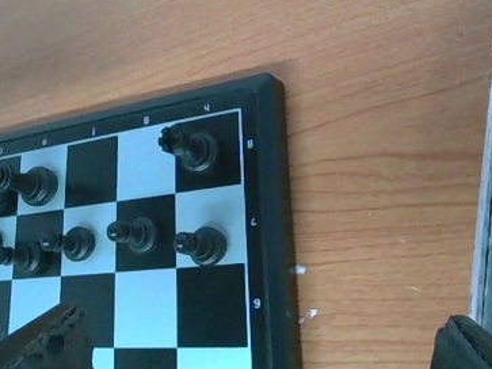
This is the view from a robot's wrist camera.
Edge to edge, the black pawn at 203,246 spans 1.4 centimetres.
